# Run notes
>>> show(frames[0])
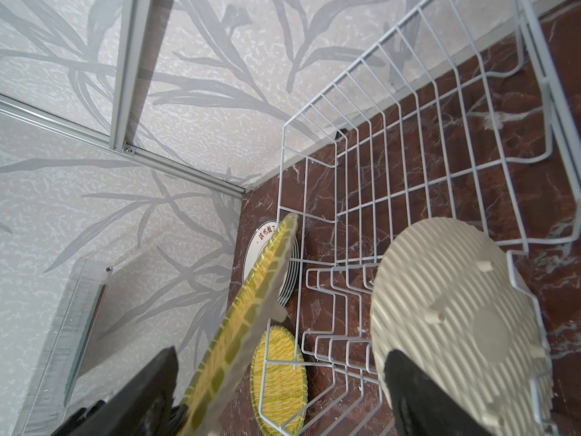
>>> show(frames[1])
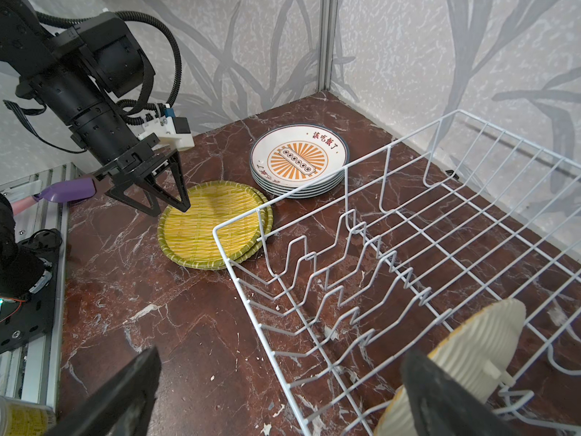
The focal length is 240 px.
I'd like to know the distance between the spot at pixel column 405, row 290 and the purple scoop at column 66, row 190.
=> 658 mm
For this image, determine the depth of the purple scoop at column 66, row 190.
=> 484 mm
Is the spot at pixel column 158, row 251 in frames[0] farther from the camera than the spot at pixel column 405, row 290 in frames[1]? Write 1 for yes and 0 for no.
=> 1
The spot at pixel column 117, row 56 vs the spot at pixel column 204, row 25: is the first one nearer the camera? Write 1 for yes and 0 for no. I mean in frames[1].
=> 1
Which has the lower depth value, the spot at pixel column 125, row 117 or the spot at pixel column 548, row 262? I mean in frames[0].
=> the spot at pixel column 548, row 262
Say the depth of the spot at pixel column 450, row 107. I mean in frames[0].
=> 350 mm
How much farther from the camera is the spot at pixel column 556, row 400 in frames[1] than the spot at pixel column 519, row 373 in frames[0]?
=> 94 mm
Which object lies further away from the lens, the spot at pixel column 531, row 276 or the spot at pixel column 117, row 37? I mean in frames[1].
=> the spot at pixel column 531, row 276
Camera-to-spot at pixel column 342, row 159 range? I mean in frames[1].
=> 484 mm
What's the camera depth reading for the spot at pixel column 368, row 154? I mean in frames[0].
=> 445 mm
